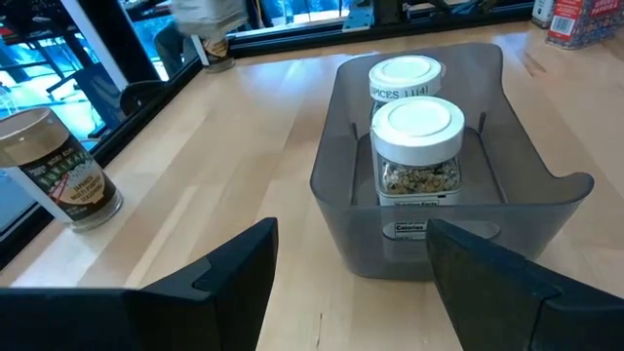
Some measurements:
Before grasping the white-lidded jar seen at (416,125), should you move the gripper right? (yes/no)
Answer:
yes
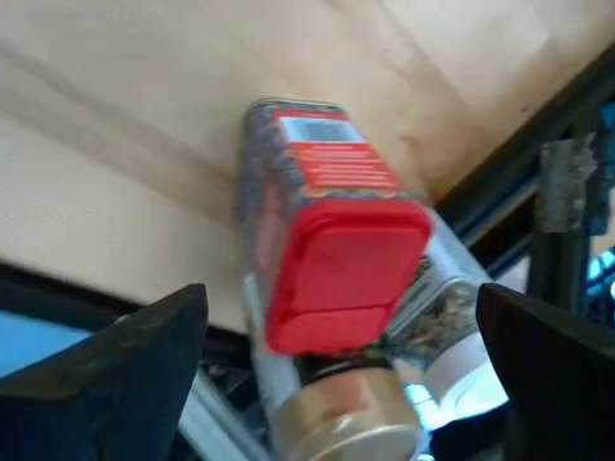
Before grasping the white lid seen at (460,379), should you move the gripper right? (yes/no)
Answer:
yes
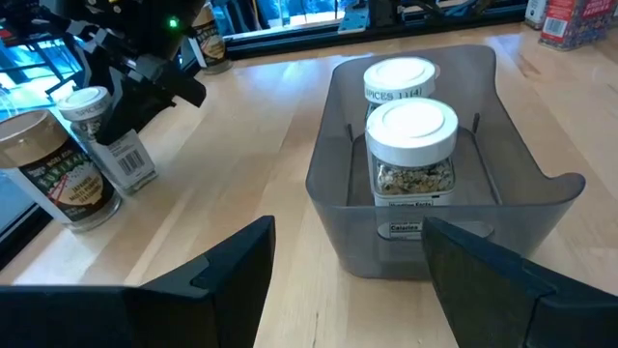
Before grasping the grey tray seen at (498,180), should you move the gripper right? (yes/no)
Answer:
yes
